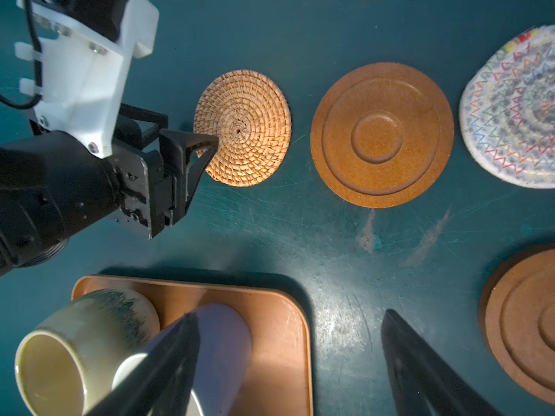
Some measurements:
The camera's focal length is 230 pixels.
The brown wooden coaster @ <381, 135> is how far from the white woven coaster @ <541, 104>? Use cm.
10.7 centimetres
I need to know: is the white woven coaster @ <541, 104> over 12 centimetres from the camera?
yes
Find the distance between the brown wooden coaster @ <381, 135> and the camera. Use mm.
190 millimetres
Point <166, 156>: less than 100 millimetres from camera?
no
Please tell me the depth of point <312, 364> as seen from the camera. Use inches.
9.3 inches
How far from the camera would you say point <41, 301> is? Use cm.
36.0 centimetres
